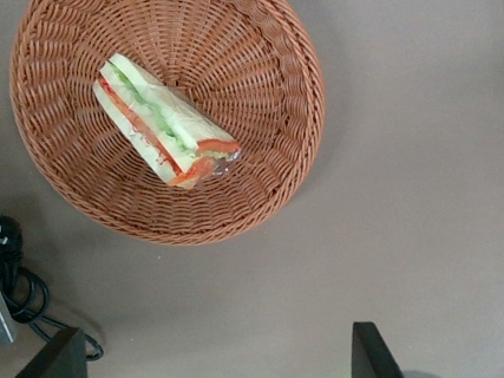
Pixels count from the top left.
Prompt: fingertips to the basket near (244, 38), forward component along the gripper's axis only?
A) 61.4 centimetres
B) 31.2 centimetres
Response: B) 31.2 centimetres

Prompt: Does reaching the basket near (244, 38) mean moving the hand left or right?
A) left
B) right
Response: A) left

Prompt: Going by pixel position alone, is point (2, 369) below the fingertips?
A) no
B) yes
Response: B) yes

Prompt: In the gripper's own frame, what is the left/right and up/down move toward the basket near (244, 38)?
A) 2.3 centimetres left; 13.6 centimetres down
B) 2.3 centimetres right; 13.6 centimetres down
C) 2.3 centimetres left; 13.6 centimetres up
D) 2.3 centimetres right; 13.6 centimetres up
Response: C) 2.3 centimetres left; 13.6 centimetres up

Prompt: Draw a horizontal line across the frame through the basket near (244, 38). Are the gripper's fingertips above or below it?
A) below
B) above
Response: A) below

